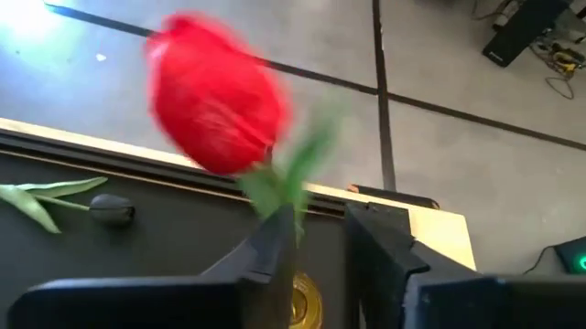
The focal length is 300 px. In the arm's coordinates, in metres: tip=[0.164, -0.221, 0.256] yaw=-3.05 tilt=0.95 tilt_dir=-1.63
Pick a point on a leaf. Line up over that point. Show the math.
Leaf: at (53, 190)
Where the gripper would land: (258, 309)
Error right in the image ≈ -0.243 m
Error up in the image ≈ 0.112 m
Image right, in the arm's axes = (cos(yaw), sin(yaw)) = (cos(-3.05), sin(-3.05)) = (-0.996, -0.091)
Image up, in the arm's axes = (-sin(yaw), cos(yaw)) = (0.091, -0.996)
Move = error right × image right + error up × image up = -0.243 × (-0.996, -0.091) + 0.112 × (0.091, -0.996) = (0.252, -0.089) m
Goal = tip + move = (0.164, -0.221) + (0.252, -0.089) = (0.416, -0.310) m
Length of the move = √(0.252² + (-0.089)²) = 0.267 m
Lined up already (within 0.02 m)? 0.267 ≥ 0.02, so no
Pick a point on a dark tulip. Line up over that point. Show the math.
Dark tulip: at (111, 206)
Where the gripper would land: (258, 309)
Error right in the image ≈ -0.169 m
Error up in the image ≈ 0.090 m
Image right, in the arm's axes = (cos(yaw), sin(yaw)) = (cos(-3.05), sin(-3.05)) = (-0.996, -0.091)
Image up, in the arm's axes = (-sin(yaw), cos(yaw)) = (0.091, -0.996)
Move = error right × image right + error up × image up = -0.169 × (-0.996, -0.091) + 0.090 × (0.091, -0.996) = (0.177, -0.074) m
Goal = tip + move = (0.164, -0.221) + (0.177, -0.074) = (0.341, -0.295) m
Length of the move = √(0.177² + (-0.074)²) = 0.192 m
Lined up already (within 0.02 m)? 0.192 ≥ 0.02, so no
